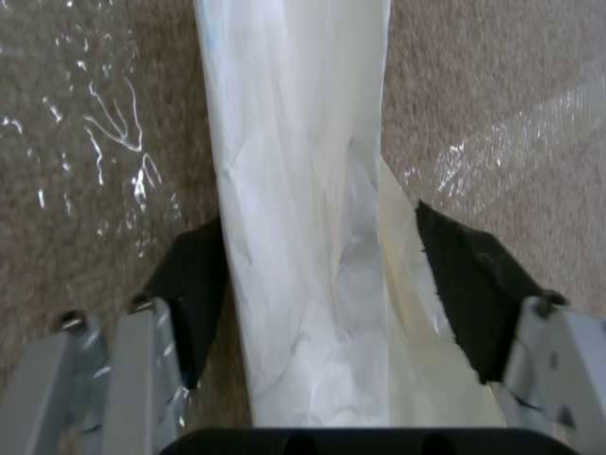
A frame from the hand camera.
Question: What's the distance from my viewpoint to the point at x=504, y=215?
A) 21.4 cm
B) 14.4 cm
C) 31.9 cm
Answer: A)

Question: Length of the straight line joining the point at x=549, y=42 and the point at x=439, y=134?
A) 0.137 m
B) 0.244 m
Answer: A)

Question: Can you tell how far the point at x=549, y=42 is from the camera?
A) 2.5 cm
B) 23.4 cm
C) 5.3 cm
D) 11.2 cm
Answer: B)

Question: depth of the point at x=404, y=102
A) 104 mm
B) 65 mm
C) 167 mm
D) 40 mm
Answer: C)

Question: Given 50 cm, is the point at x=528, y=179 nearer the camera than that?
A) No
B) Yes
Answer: B)

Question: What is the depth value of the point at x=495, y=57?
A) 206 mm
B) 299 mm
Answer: A)

